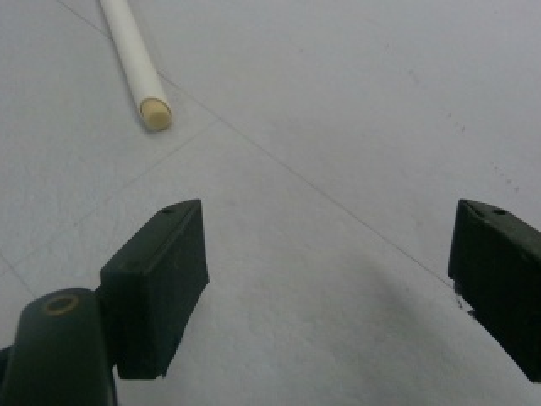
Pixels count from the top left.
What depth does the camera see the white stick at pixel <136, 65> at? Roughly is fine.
The white stick at pixel <136, 65> lies at roughly 16 centimetres from the camera.
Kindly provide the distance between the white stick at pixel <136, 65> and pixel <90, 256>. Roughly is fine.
Going straight from the white stick at pixel <136, 65> to pixel <90, 256> covers 9 centimetres.
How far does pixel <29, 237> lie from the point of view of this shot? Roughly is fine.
Pixel <29, 237> is at a depth of 13 centimetres.
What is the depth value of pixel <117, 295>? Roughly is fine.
The camera sees pixel <117, 295> at a depth of 7 centimetres.
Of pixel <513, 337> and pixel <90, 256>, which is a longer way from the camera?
Of pixel <513, 337> and pixel <90, 256>, the one with the larger depth is pixel <90, 256>.
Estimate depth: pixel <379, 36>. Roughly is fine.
The range from the camera to pixel <379, 36> is 20 centimetres.
